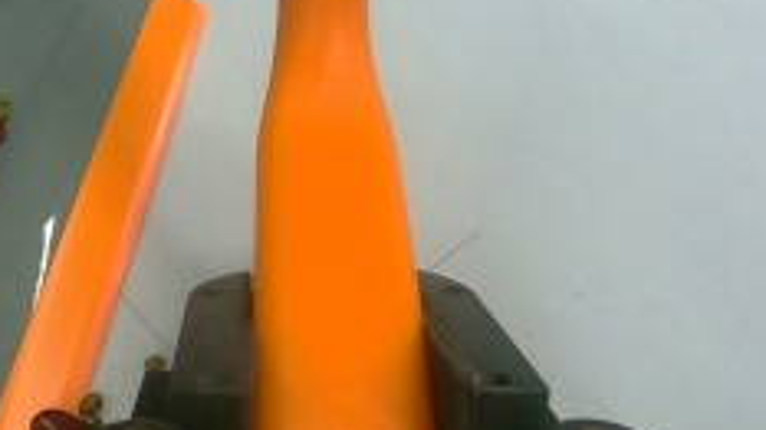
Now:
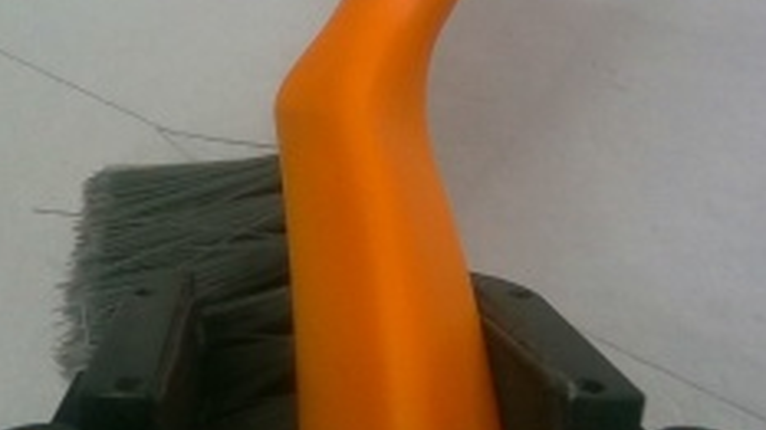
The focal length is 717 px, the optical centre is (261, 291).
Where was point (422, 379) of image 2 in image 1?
moved
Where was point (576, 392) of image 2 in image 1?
on the gripper
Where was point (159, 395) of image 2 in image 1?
on the gripper
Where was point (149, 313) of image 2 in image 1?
on the gripper
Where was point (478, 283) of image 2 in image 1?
on the gripper
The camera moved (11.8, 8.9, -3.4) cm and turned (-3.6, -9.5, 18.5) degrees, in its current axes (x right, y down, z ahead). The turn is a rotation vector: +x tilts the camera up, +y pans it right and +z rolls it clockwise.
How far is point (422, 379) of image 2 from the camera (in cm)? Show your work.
Match in image 1: it moved, so can't triangulate
Estimated depth ≈ 8.0 cm
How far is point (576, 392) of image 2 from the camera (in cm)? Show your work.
Match in image 1: it moves with the camera, so can't triangulate
Estimated depth ≈ 7.0 cm
